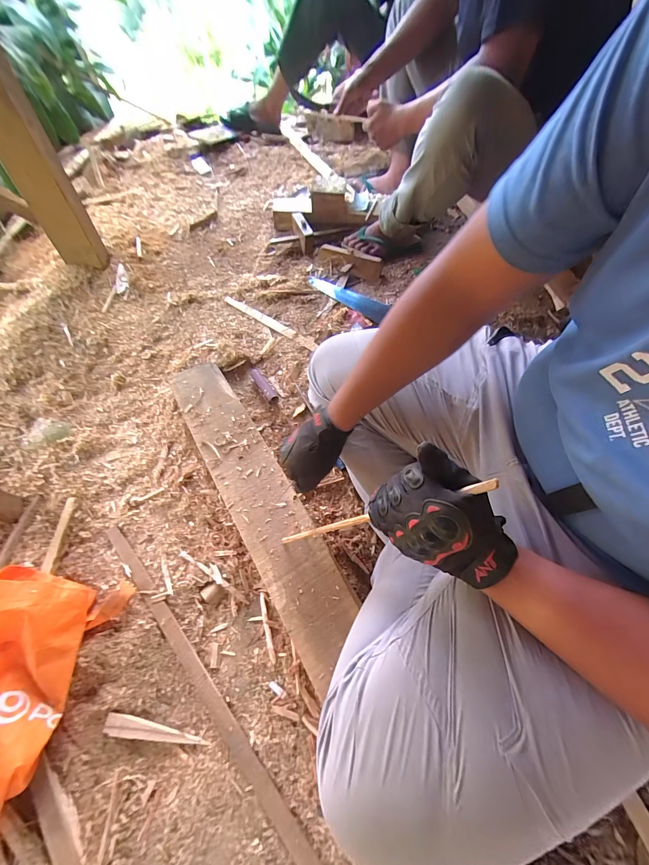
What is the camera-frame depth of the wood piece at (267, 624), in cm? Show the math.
Edges: (260, 592), (273, 665)
Physical size across the view ≈ 12.8 cm
Apparent size = √((273 - 260)² + (665 - 592)²) = 74 px
Focal length ≈ 320 px
Depth = focal length × physical size / apparent size = 320 × 12.8 / 74 = 55.4 cm
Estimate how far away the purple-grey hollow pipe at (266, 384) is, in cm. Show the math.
Edges: (251, 368), (277, 403)
Physical size across the view ≈ 10.3 cm
Apparent size = √((277 - 251)² + (403 - 368)²) = 44 px
Depth = focal length × physical size / apparent size = 320 × 10.3 / 44 = 74.9 cm
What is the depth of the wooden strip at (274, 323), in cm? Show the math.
Edges: (224, 300), (317, 347)
Physical size across the view ≈ 28.0 cm
Apparent size = √((317 - 224)² + (347 - 300)²) = 104 px
Depth = focal length × physical size / apparent size = 320 × 28.0 / 104 = 86.2 cm
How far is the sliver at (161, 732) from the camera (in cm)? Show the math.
Edges: (103, 728), (209, 742)
Physical size across the view ≈ 16.4 cm
Apparent size = √((209 - 103)² + (742 - 728)²) = 107 px
Depth = focal length × physical size / apparent size = 320 × 16.4 / 107 = 49.0 cm
